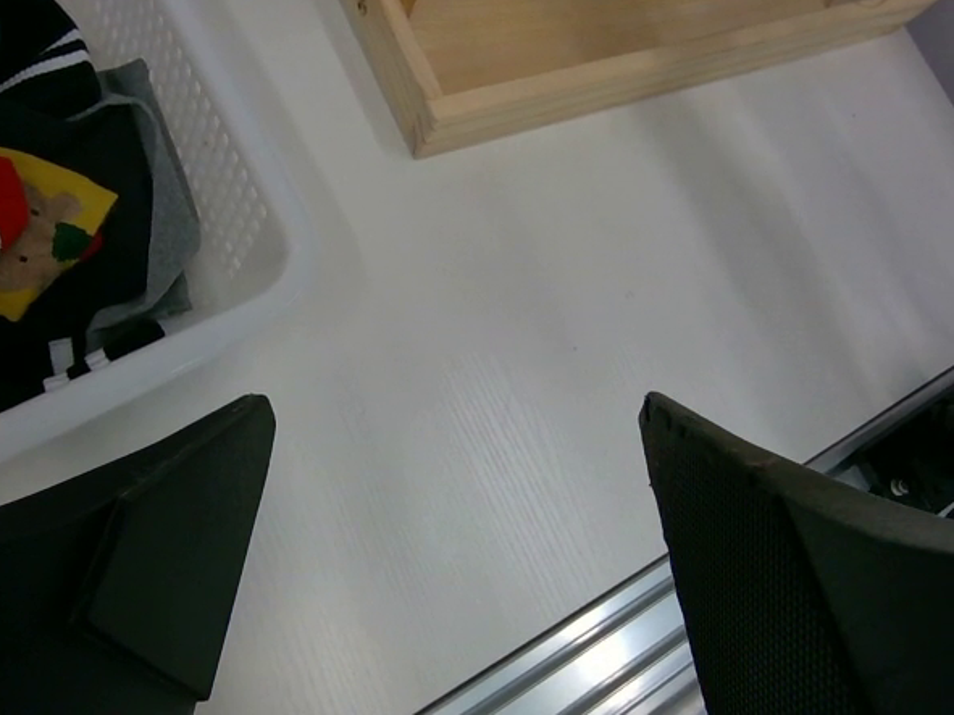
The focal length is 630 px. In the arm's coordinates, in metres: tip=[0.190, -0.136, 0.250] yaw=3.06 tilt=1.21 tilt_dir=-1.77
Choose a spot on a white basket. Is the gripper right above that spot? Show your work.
White basket: at (138, 4)
Where the gripper would land: (332, 485)
Offset right in the picture ≈ -0.126 m
Offset up in the picture ≈ 0.235 m
Picture right, in the arm's axes = (cos(yaw), sin(yaw)) = (cos(3.06), sin(3.06)) = (-0.997, 0.082)
Picture up, in the arm's axes = (-sin(yaw), cos(yaw)) = (-0.082, -0.997)
Move = offset right × picture right + offset up × picture up = -0.126 × (-0.997, 0.082) + 0.235 × (-0.082, -0.997) = (0.106, -0.245) m
Goal = tip + move = (0.190, -0.136) + (0.106, -0.245) = (0.296, -0.381) m
Distance to move = √(0.106² + (-0.245)²) = 0.267 m
Lined up (within 0.02 m)? 0.267 ≥ 0.02, so no
